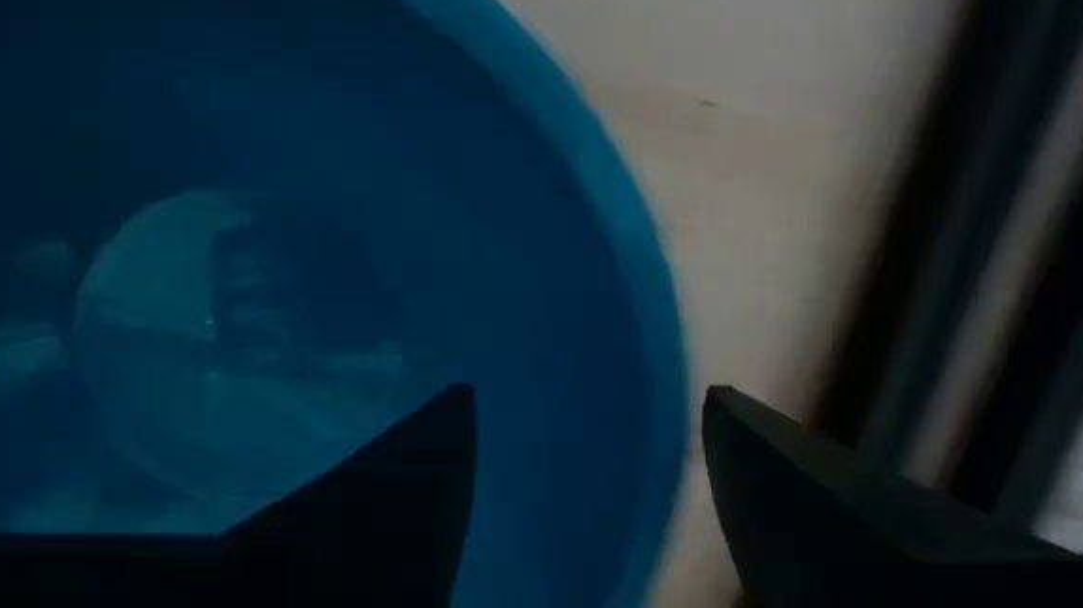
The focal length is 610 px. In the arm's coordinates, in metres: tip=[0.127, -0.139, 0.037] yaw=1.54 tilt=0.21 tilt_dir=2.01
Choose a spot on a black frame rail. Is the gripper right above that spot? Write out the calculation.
Black frame rail: pixel (976, 240)
Going straight down, the gripper lands at: (527, 319)
Error right in the image ≈ 0.134 m
Error up in the image ≈ 0.017 m
Image right, in the arm's axes = (cos(yaw), sin(yaw)) = (cos(1.54), sin(1.54)) = (0.031, 1.000)
Image up, in the arm's axes = (-sin(yaw), cos(yaw)) = (-1.000, 0.031)
Move = error right * image right + error up * image up = 0.134 * (0.031, 1.000) + 0.017 * (-1.000, 0.031) = (-0.013, 0.135) m
New position = tip + move = (0.127, -0.139) + (-0.013, 0.135) = (0.114, -0.004) m
Length of the move = sqrt((-0.013)^2 + 0.135^2) = 0.136 m
Lined up (within 0.02 m)? 0.136 >= 0.02, so no
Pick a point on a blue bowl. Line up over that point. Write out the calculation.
Blue bowl: pixel (295, 240)
Going straight down, the gripper lands at: (527, 319)
Error right in the image ≈ -0.056 m
Error up in the image ≈ 0.021 m
Image right, in the arm's axes = (cos(yaw), sin(yaw)) = (cos(1.54), sin(1.54)) = (0.031, 1.000)
Image up, in the arm's axes = (-sin(yaw), cos(yaw)) = (-1.000, 0.031)
Move = error right * image right + error up * image up = -0.056 * (0.031, 1.000) + 0.021 * (-1.000, 0.031) = (-0.023, -0.055) m
New position = tip + move = (0.127, -0.139) + (-0.023, -0.055) = (0.104, -0.194) m
Length of the move = sqrt((-0.023)^2 + (-0.055)^2) = 0.060 m
Lined up to begin with (within 0.02 m)? 0.060 >= 0.02, so no
